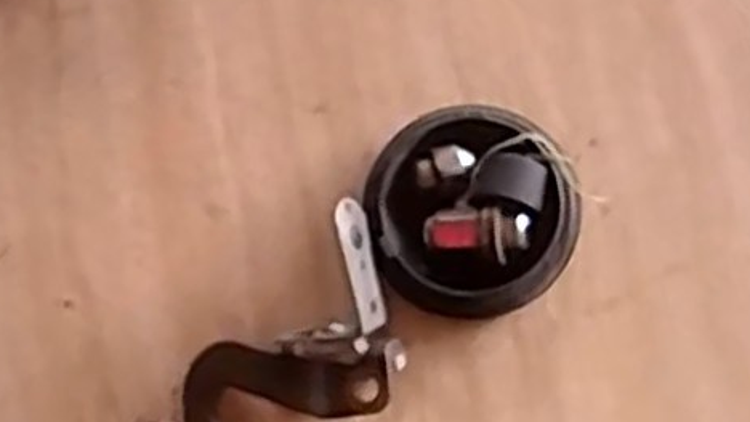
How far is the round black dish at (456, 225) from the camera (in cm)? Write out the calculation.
Edges: (358, 202), (581, 202)
Real size ≈ 9.9 cm
Apparent size = 581 - 358 = 223 px
Focal length ≈ 1140 px
Depth = focal length * real size / apparent size = 1140 * 9.9 / 223 = 50.6 cm
